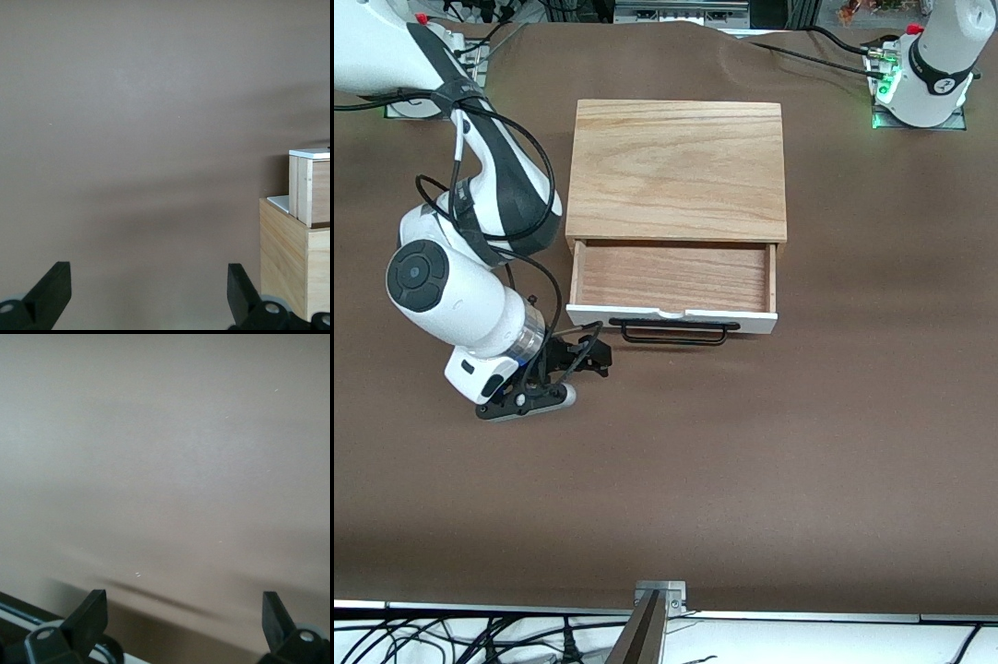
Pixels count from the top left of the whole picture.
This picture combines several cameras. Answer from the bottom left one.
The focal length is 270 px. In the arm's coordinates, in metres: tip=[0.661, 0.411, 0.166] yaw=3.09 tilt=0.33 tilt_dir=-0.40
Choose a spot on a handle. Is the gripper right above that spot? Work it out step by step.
Handle: pixel (13, 604)
Where the gripper would land: (236, 548)
Gap right in the image ~ -0.180 m
Gap up in the image ~ -0.035 m
Image right, in the arm's axes = (cos(yaw), sin(yaw)) = (cos(3.09), sin(3.09)) = (-0.999, 0.052)
Image up, in the arm's axes = (-sin(yaw), cos(yaw)) = (-0.052, -0.999)
Move = gap right * image right + gap up * image up = -0.180 * (-0.999, 0.052) + (-0.035) * (-0.052, -0.999) = (0.182, 0.026) m
New position = tip + move = (0.661, 0.411) + (0.182, 0.026) = (0.843, 0.437) m
Distance to move = sqrt(0.182**2 + 0.026**2) = 0.184 m
Lined up (within 0.02 m)? 0.184 >= 0.02, so no
